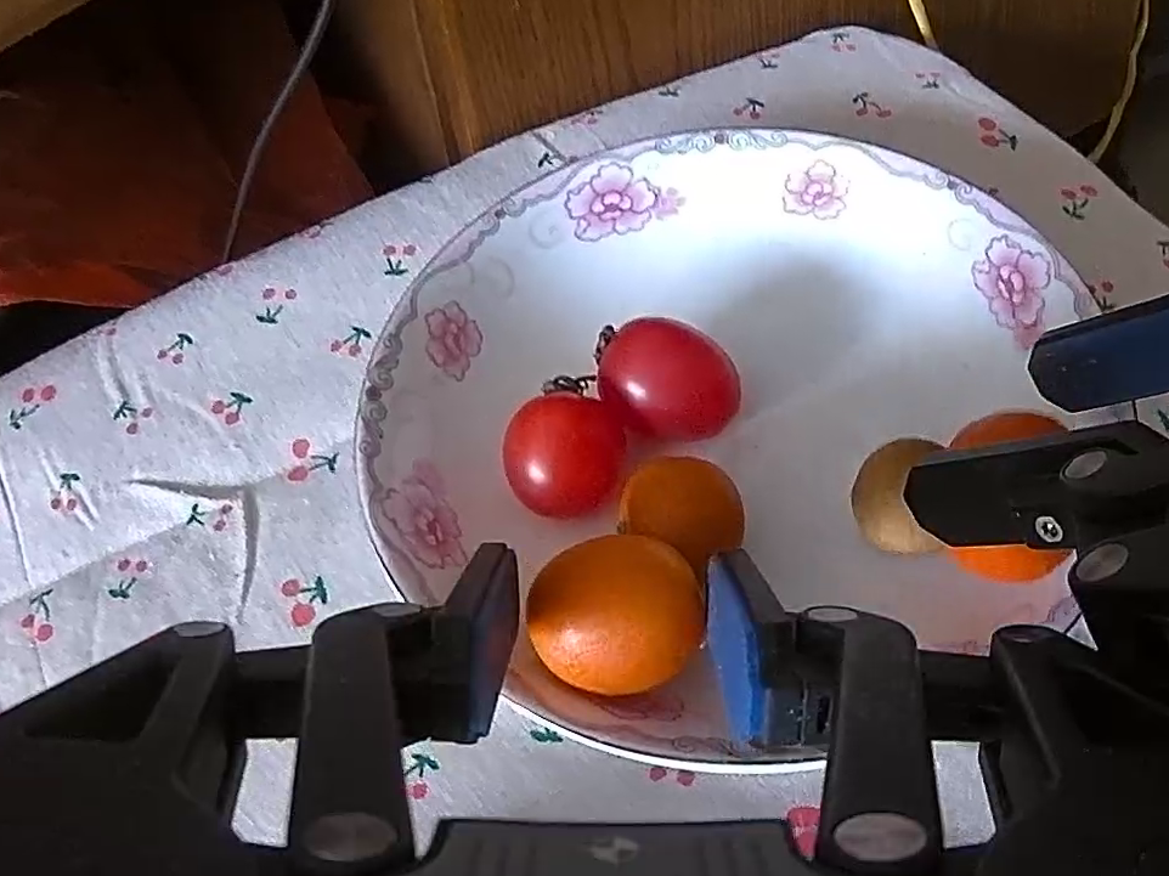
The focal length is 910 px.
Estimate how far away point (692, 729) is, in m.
0.156
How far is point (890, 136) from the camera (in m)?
0.298
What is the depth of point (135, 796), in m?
0.058
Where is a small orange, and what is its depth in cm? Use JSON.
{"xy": [681, 512], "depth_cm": 18.2}
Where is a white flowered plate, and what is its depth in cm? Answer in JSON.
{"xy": [851, 293], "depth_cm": 24.8}
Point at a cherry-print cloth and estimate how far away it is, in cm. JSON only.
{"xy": [122, 463], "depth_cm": 23.5}
